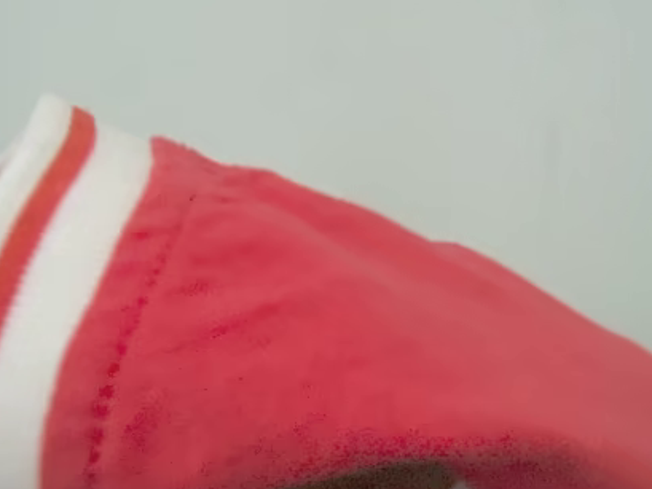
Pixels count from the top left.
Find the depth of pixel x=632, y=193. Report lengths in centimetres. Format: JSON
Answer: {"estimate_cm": 55.2}
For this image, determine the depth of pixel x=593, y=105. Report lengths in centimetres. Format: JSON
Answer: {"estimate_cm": 54.6}
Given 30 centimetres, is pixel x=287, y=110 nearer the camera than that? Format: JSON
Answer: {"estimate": false}
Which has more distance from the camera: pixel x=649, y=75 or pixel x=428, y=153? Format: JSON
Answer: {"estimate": "pixel x=428, y=153"}
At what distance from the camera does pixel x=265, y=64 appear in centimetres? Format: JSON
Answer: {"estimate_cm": 66.3}
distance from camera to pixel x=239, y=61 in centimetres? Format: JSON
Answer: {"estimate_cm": 67.3}
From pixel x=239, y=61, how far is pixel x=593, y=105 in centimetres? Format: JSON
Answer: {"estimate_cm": 28.7}
